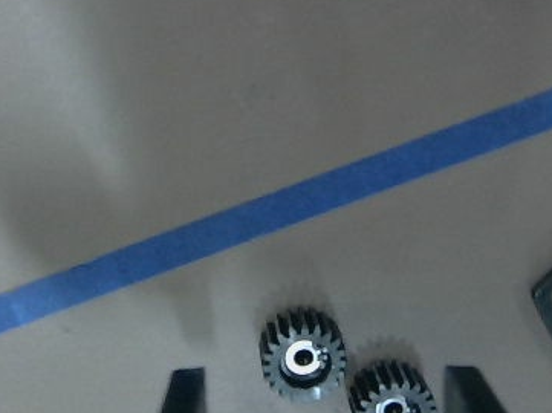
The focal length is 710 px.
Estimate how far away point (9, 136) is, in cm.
16.6
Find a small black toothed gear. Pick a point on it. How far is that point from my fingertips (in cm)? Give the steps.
Where the fingertips would meet: at (323, 405), depth ≈ 16.0 cm
Small black toothed gear: at (303, 351), depth ≈ 18.1 cm
Ahead = object depth - fingertip depth = 18.1 - 16.0 = 2.1 cm
Right of the fingertips ≈ -0.4 cm
Down from the fingertips ≈ -0.7 cm
Straight-line distance = √(ahead² + right² + down²) = √(2.1² + (-0.4)² + (-0.7)²) = 2.2 cm
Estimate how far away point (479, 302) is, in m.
0.186
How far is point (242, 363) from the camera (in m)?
0.185
